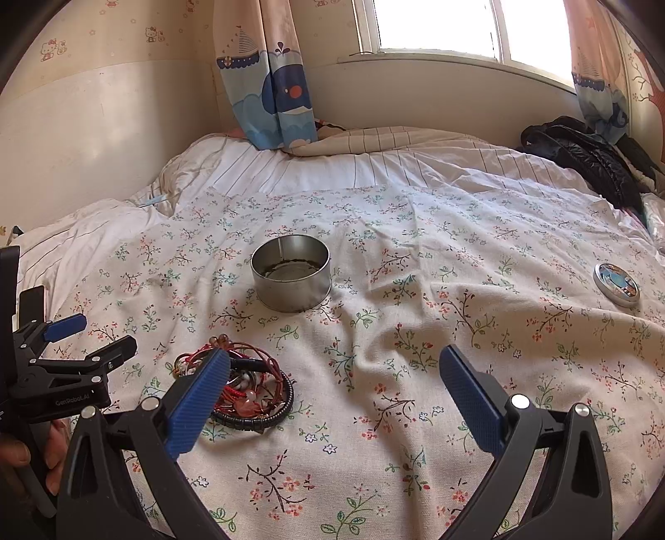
- Depth check: which is nearer the camera, the spot at pixel [523, 168] or the spot at pixel [422, 450]?
- the spot at pixel [422, 450]
- Given 4.2 inches, is the spot at pixel [162, 406] nearer the camera than that? True or false?
- true
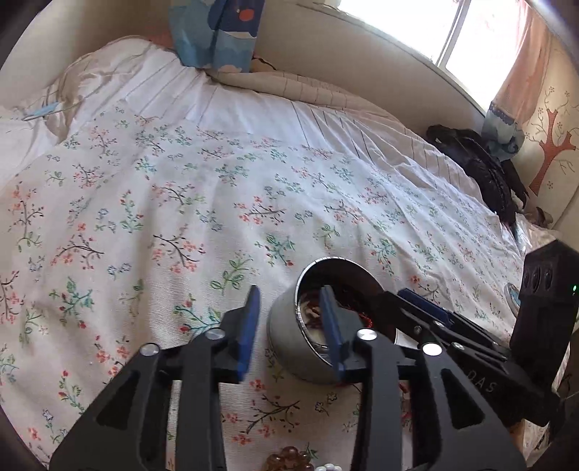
- Depth check: which is nearer the camera, the spot at pixel [235, 276] or the spot at pixel [344, 220]?
- the spot at pixel [235, 276]
- Given 5.2 inches, is the spot at pixel [163, 138] nearer the camera than that? True or false?
- false
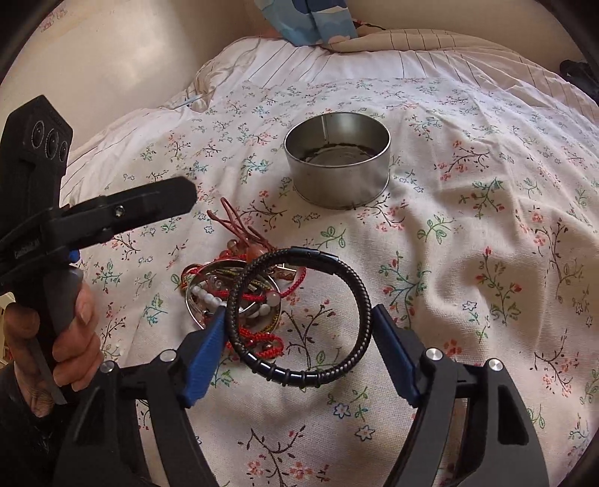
- Depth check: which is nearer the camera, the spot at pixel [169, 79] or the spot at pixel [187, 306]?
- the spot at pixel [187, 306]
- Given 1.7 inches, is the spot at pixel [352, 353] nearer the camera than that? True or false?
- false
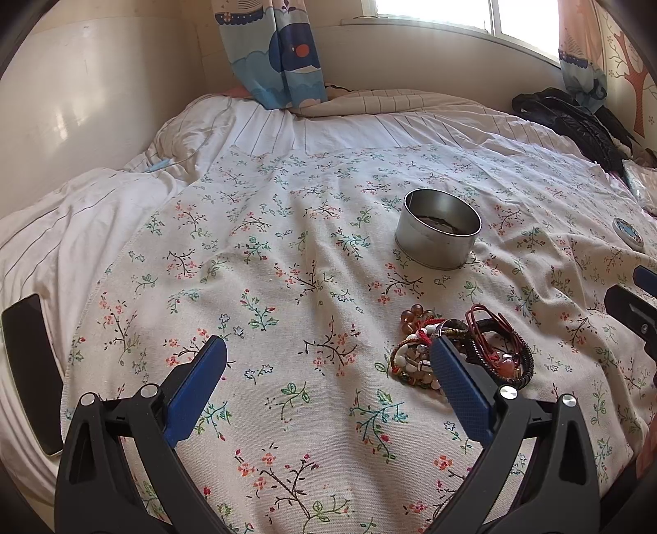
- Depth check: which is nearer the camera, the spot at pixel [328, 59] or the spot at pixel [387, 339]?
- the spot at pixel [387, 339]
- Given 7 inches, is the spot at pixel [290, 482] nearer the camera than that? True or false?
- true
